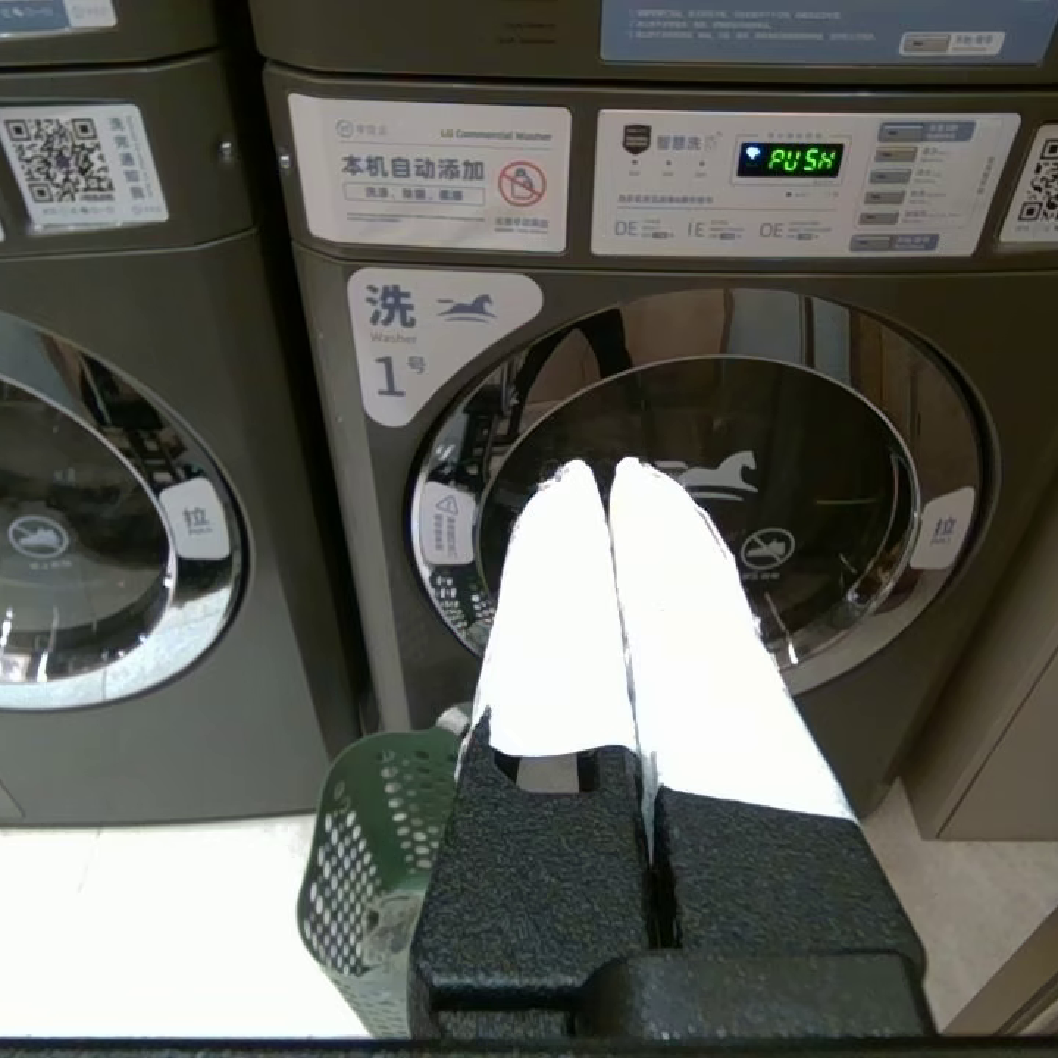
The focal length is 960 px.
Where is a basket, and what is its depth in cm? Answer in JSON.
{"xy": [378, 847], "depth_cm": 119.1}
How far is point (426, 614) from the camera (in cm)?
102.7
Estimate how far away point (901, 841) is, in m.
1.342
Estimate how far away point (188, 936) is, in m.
1.237
